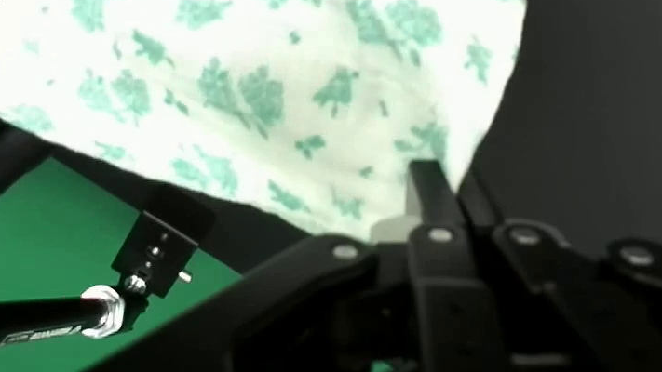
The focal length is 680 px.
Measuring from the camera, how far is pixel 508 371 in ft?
0.292

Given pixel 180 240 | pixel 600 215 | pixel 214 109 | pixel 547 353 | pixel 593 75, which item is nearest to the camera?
pixel 547 353

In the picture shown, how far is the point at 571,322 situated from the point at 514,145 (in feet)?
1.109

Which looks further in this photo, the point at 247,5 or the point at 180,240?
the point at 180,240

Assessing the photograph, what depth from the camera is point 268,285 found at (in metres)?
0.112

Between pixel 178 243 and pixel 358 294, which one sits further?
pixel 178 243

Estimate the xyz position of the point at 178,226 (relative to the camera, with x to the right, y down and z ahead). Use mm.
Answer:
(-108, 28, 487)

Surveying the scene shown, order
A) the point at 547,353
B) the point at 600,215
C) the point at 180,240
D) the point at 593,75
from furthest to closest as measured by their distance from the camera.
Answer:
1. the point at 180,240
2. the point at 600,215
3. the point at 593,75
4. the point at 547,353

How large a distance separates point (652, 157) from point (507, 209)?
0.092 meters

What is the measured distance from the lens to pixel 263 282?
112 mm

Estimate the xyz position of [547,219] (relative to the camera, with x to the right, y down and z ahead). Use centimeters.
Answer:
(14.0, 2.1, 44.8)

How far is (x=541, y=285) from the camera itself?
0.109 metres

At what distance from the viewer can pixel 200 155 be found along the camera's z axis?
0.522 ft

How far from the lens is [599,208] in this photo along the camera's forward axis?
17.17 inches

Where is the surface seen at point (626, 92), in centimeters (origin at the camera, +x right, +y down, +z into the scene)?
(16.9, -5.4, 39.2)

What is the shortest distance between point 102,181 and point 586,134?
0.337 metres

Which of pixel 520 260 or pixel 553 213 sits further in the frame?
pixel 553 213

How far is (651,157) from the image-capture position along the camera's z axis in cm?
41.0

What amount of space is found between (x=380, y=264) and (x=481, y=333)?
0.036 m

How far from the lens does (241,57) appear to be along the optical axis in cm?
16.3

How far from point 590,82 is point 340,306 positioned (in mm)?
322

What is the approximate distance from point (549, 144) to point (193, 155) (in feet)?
1.011

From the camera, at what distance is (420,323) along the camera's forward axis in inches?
3.80
